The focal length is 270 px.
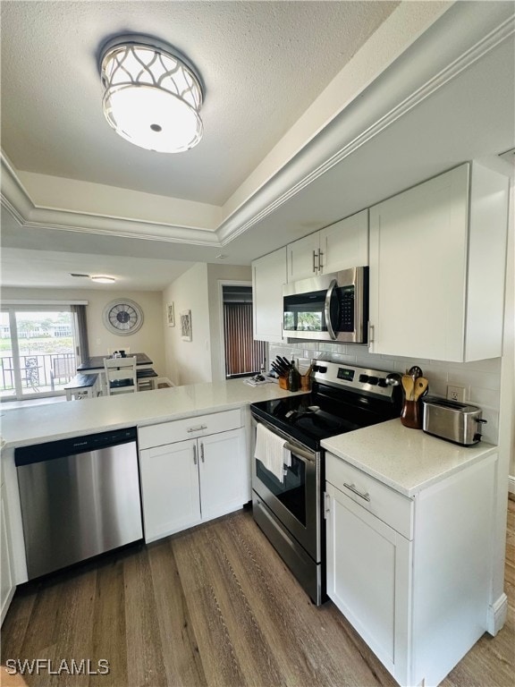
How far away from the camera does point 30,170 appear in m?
1.64

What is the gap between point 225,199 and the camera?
82.9 inches

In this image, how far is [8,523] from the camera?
59.2 inches

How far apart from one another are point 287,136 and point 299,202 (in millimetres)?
306

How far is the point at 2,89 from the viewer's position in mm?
1067

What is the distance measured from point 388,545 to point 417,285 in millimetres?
1140

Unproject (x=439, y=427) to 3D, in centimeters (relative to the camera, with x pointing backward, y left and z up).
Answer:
(-135, -90, -41)

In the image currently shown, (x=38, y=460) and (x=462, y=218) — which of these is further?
(x=38, y=460)

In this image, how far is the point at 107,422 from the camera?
5.69 feet

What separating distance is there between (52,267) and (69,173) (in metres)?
3.41

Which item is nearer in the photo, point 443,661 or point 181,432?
point 443,661

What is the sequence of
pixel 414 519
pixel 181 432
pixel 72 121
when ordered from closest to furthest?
pixel 414 519
pixel 72 121
pixel 181 432

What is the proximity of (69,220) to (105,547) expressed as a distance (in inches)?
82.2

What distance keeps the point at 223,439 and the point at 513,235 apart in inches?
80.8

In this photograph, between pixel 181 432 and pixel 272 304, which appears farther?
pixel 272 304

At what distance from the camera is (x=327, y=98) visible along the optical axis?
3.68ft

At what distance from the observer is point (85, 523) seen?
1.71m

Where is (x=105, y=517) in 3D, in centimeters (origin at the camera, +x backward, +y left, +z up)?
(-175, 97, -111)

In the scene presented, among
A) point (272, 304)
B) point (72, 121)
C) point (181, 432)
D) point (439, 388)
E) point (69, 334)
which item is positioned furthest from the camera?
point (69, 334)

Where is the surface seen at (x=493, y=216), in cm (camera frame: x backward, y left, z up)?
(-120, -103, 56)

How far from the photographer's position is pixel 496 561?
1363 millimetres

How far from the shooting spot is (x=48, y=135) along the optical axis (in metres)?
1.36

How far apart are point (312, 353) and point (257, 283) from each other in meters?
0.90
